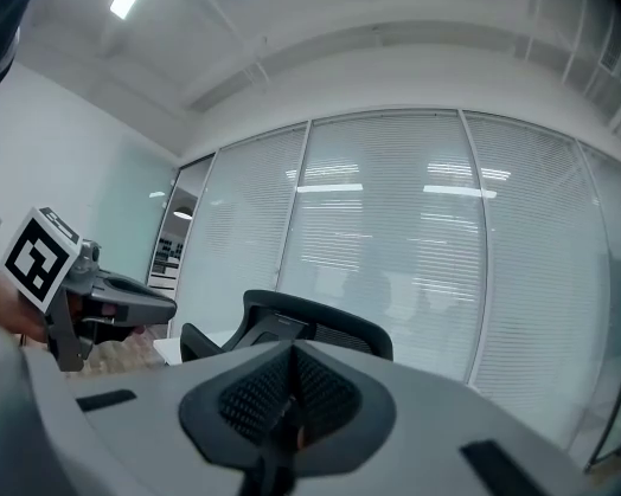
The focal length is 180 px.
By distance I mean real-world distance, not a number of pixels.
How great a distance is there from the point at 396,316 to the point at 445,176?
2.324 feet

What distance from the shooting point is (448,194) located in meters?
0.740

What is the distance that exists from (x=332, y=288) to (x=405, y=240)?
39.3cm

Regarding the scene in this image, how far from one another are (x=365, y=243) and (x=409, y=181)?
15.34 inches

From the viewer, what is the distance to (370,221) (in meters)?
0.845

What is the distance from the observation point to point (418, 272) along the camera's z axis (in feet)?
2.310

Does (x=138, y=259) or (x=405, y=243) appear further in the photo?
(x=138, y=259)

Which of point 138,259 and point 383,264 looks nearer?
point 383,264

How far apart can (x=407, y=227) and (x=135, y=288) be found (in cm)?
90.5

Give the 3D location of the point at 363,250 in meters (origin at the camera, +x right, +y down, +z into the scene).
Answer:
(0.243, 0.010, 0.818)

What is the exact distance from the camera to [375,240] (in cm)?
81.0

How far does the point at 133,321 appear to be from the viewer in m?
0.120

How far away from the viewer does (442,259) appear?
682 mm

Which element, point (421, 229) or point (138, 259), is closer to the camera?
point (421, 229)

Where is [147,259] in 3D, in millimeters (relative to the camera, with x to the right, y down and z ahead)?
(-1970, 121, 1660)

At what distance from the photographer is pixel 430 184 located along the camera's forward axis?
2.575ft

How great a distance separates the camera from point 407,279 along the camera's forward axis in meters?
0.714
